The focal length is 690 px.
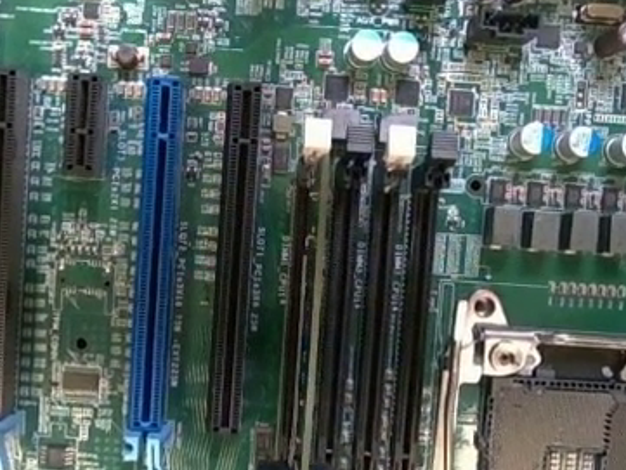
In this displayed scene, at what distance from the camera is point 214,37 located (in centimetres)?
18.2

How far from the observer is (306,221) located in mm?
182

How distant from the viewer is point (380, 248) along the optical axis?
18.2cm

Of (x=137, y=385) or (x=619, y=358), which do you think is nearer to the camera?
(x=137, y=385)

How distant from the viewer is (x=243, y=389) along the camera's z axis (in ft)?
0.590

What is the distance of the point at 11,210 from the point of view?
0.556ft

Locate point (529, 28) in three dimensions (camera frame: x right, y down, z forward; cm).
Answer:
(5.4, -5.2, 18.2)

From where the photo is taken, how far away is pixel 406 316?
0.599 feet

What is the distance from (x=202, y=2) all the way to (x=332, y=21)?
0.113 feet

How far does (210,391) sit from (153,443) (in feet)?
0.067

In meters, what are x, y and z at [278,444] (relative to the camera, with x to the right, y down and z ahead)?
(-0.009, 0.057, 0.180)

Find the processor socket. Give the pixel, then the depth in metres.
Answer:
(573,456), 0.189 metres

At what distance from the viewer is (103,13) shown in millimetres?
179

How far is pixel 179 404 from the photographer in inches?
7.00

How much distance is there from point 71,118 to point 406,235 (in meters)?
0.092

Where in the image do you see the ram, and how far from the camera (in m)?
[307, 318], 0.181 m

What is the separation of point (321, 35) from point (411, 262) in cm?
6.4
